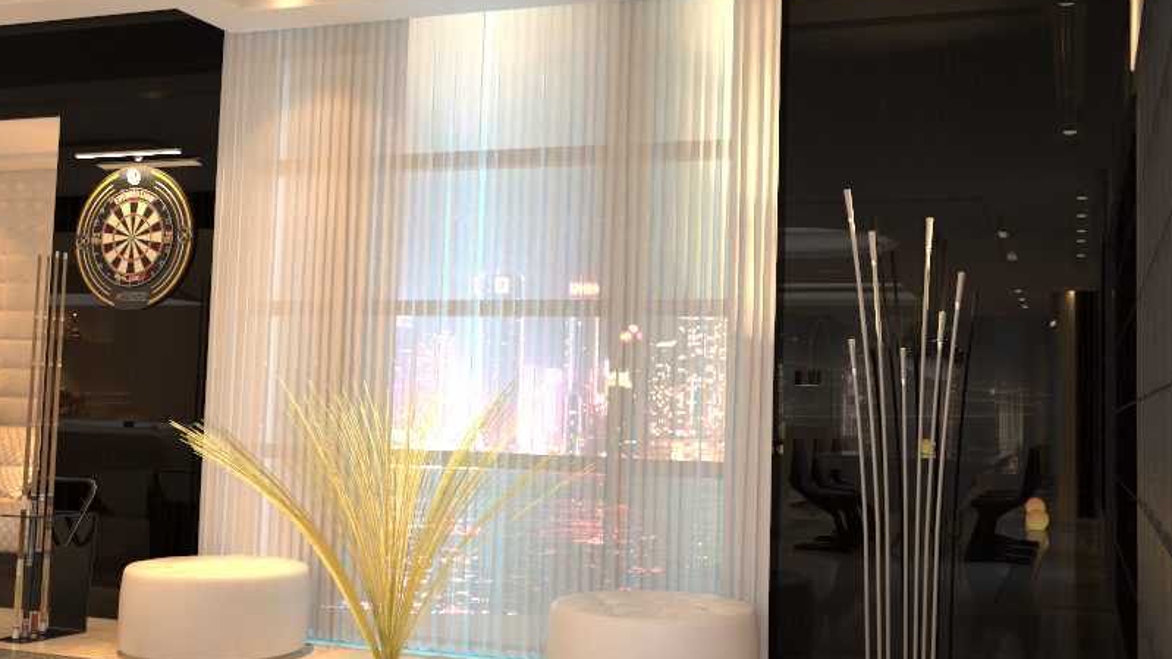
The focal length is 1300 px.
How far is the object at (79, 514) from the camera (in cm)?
552.7
